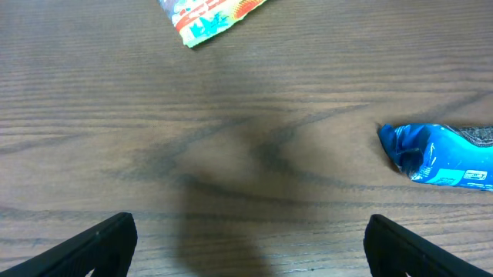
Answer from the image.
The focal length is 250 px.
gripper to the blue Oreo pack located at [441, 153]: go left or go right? right
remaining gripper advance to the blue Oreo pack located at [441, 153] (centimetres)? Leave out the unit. 7.2
